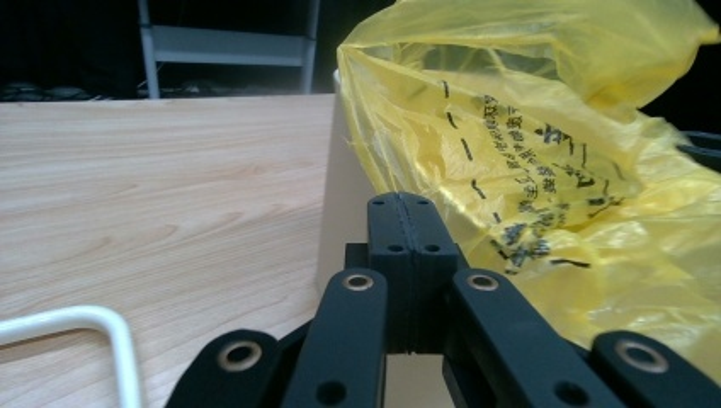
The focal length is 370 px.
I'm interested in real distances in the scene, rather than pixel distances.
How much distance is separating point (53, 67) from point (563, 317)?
6.990 feet

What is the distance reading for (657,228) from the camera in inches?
5.38

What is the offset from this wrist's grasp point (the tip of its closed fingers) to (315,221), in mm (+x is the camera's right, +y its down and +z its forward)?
(-49, 7, 200)

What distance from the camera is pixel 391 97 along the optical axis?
16.5 centimetres

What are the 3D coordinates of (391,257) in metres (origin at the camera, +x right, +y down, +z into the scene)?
(0.007, 0.011, 0.079)

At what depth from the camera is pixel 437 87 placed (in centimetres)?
16.7

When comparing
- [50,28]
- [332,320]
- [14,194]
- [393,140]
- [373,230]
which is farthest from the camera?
[50,28]

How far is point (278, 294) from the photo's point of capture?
246 mm

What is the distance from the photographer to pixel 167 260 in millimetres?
249

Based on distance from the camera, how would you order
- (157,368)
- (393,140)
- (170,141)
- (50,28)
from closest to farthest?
(393,140) < (157,368) < (170,141) < (50,28)

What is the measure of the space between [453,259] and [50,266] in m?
0.261

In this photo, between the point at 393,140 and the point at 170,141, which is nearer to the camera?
the point at 393,140

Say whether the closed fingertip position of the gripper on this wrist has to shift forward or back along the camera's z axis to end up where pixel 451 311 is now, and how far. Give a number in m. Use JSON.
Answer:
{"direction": "back", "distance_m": 0.039}

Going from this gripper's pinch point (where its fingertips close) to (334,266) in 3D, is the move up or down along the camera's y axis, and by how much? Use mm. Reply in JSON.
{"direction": "down", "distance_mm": 30}

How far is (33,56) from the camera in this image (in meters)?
1.547

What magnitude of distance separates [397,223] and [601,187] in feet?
0.394

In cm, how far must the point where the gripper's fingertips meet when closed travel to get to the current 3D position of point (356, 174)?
7.2

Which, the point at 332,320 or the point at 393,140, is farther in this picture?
the point at 393,140

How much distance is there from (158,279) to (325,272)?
10.7 centimetres

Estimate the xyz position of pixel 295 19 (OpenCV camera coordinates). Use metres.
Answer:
(-0.335, -0.934, 1.852)

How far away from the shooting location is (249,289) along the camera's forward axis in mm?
244

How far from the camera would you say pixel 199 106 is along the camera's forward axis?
44.4 centimetres

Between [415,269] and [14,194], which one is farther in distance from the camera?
[14,194]

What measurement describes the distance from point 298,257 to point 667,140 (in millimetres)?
234

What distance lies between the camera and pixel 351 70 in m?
0.166

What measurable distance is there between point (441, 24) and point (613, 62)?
0.086m

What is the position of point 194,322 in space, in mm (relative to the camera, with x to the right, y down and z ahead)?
(-99, 69, 217)
